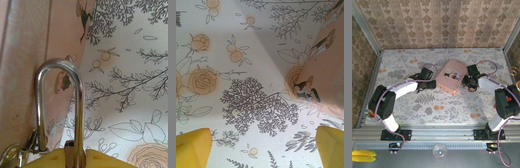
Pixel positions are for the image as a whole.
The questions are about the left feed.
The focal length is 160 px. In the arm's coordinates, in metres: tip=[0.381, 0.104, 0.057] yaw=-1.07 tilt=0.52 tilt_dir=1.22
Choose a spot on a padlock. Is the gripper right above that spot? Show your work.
Padlock: pixel (70, 159)
Where the gripper would land: (92, 136)
Error right in the image ≈ 0.001 m
Error up in the image ≈ 0.004 m
Image right, in the arm's axes = (cos(yaw), sin(yaw)) = (cos(-1.07), sin(-1.07)) = (0.480, -0.877)
Image up, in the arm's axes = (-sin(yaw), cos(yaw)) = (0.877, 0.480)
Move = error right · image right + error up · image up = 0.001 · (0.480, -0.877) + 0.004 · (0.877, 0.480) = (0.004, 0.001) m
New position = tip + move = (0.381, 0.104) + (0.004, 0.001) = (0.385, 0.105) m
Length of the move = √(0.004² + 0.001²) = 0.004 m
Lined up (within 0.02 m)? 0.004 < 0.02, so yes
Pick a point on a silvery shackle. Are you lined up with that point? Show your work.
Silvery shackle: pixel (80, 102)
Where the gripper would land: (92, 136)
Error right in the image ≈ 0.008 m (measured parallel to the ground, though from here the point appears left of the landing spot)
Error up in the image ≈ 0.035 m
Image right, in the arm's axes = (cos(yaw), sin(yaw)) = (cos(-1.07), sin(-1.07)) = (0.480, -0.877)
Image up, in the arm's axes = (-sin(yaw), cos(yaw)) = (0.877, 0.480)
Move = error right · image right + error up · image up = 0.008 · (0.480, -0.877) + 0.035 · (0.877, 0.480) = (0.035, 0.010) m
New position = tip + move = (0.381, 0.104) + (0.035, 0.010) = (0.416, 0.114) m
Length of the move = √(0.035² + 0.010²) = 0.036 m
Lined up (within 0.02 m)? 0.036 ≥ 0.02, so no
